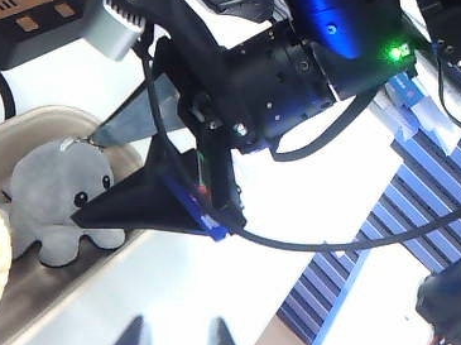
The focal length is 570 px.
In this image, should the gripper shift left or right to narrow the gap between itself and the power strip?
left
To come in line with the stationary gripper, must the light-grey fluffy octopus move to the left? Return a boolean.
False
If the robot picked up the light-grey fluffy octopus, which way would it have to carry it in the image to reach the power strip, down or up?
up
